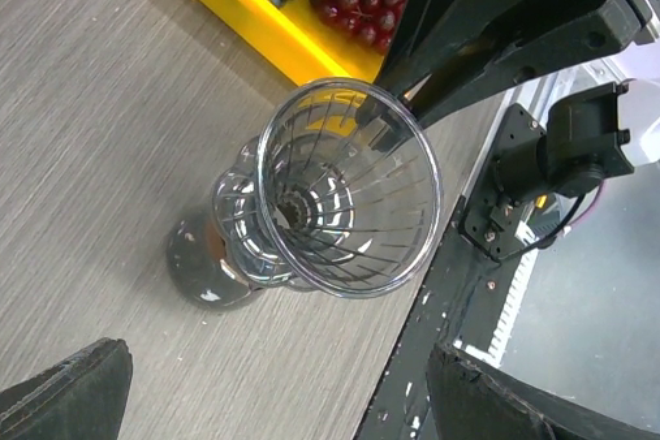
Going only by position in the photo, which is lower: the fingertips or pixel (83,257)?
The fingertips

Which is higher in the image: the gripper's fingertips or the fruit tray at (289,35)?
The fruit tray at (289,35)

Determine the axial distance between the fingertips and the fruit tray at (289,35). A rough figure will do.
About 34 centimeters

